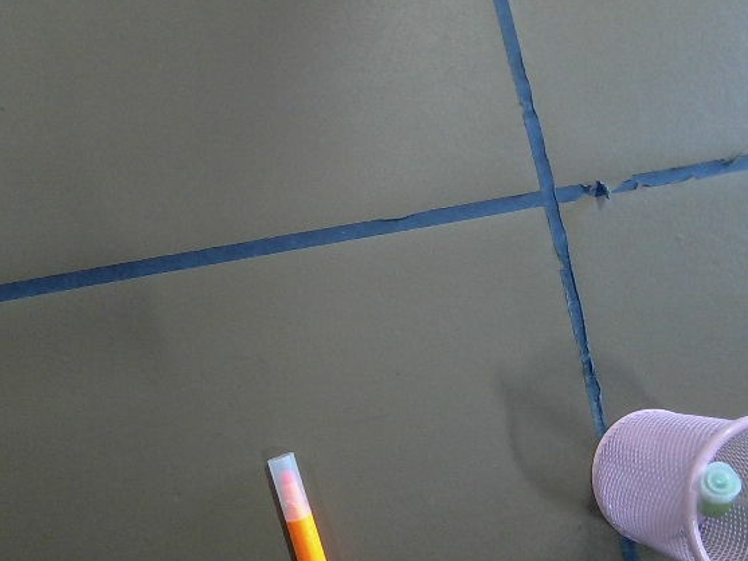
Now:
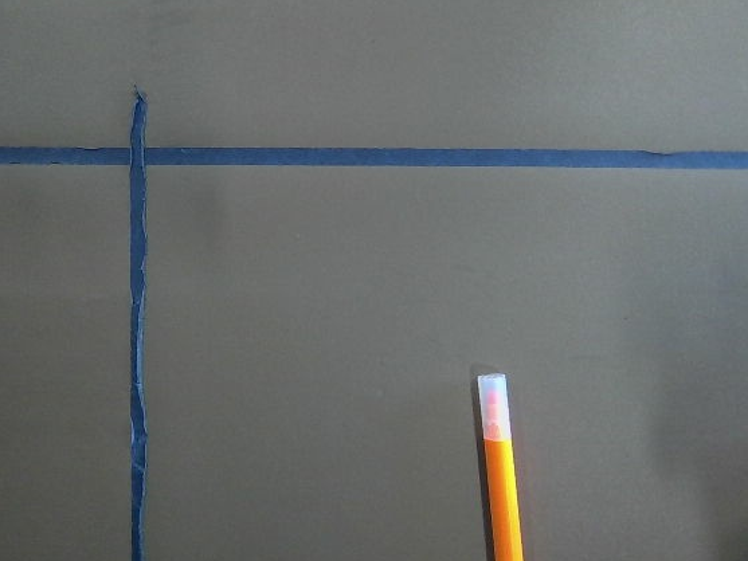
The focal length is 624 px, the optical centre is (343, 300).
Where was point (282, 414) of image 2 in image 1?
[79, 542]
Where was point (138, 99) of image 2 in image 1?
out of view
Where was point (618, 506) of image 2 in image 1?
[431, 559]
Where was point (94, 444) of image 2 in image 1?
out of view
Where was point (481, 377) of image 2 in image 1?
[271, 460]
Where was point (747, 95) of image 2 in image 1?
[459, 157]
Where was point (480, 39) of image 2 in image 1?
[210, 148]
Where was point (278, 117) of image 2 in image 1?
[30, 250]
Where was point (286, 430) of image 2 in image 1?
[86, 558]
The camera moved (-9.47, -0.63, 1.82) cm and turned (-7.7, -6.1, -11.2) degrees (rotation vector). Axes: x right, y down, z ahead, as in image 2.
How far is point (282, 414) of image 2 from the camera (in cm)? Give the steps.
Same point in image 1: (79, 542)
Lens distortion: small
Without the rotation = (79, 542) rotated by (7.7, 6.1, 11.2) degrees = (131, 398)
Shift in x = 131 − 282 = -151 px
Pixels from centre = 131 − 343 = -212 px
Depth = (focal length × move right − pixels from centre × move ahead) ÷ shift = (624 × (-9.47) − (-212) × 1.82) ÷ (-151) = (-5909.28 − (-385.84)) ÷ (-151) = -5523.44 ÷ (-151) = 36.6 cm
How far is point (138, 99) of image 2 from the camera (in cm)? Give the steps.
Same point in image 1: out of view, so can't triangulate
Depth by eye ≈ 36.0 cm
